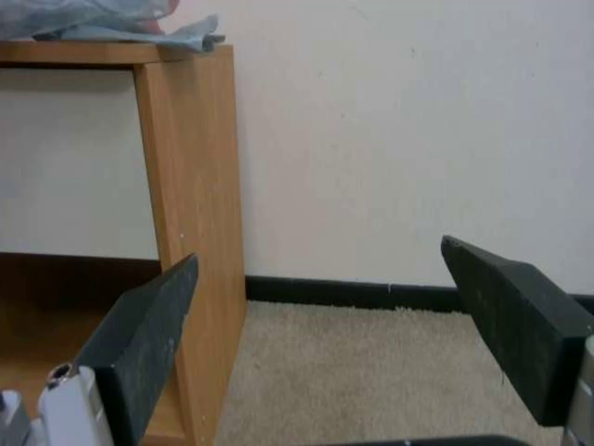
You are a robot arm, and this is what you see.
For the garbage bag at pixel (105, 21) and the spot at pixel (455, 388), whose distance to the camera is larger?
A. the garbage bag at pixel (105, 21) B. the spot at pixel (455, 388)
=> B. the spot at pixel (455, 388)
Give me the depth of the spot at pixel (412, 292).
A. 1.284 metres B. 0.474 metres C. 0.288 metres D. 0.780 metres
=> D. 0.780 metres
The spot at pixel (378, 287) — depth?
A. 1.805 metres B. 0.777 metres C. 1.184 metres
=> B. 0.777 metres
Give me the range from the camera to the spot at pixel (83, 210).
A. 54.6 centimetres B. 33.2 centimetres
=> B. 33.2 centimetres
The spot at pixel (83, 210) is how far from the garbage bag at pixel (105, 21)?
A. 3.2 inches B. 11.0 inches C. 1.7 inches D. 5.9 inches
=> D. 5.9 inches
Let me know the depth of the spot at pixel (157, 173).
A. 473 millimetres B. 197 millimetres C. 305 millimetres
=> C. 305 millimetres
